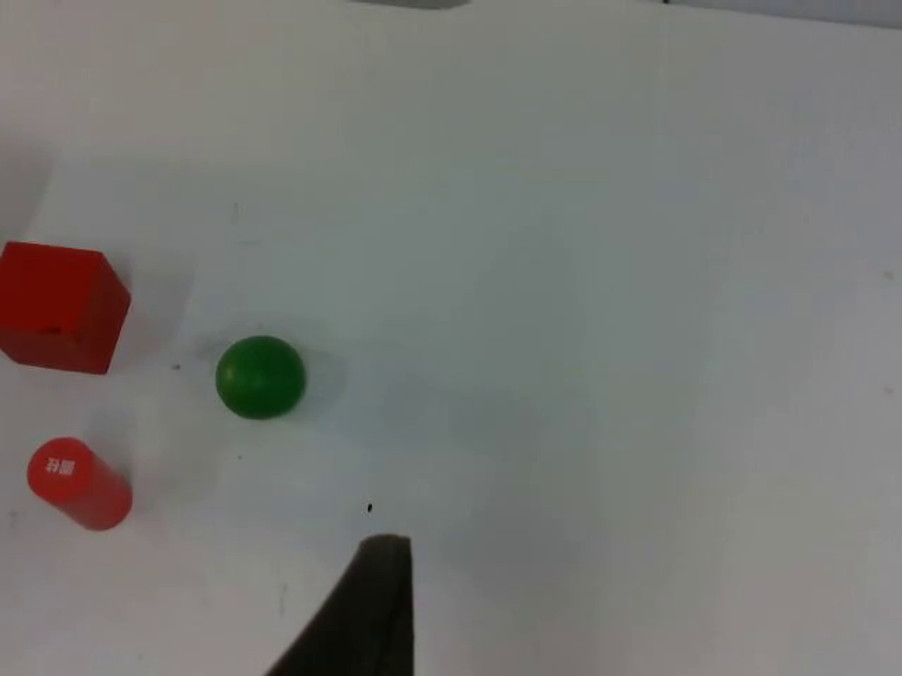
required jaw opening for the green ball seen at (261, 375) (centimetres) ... 4.4
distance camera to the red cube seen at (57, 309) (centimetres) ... 41.7
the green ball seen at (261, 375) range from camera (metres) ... 0.418
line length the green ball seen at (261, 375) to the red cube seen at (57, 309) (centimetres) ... 10.2
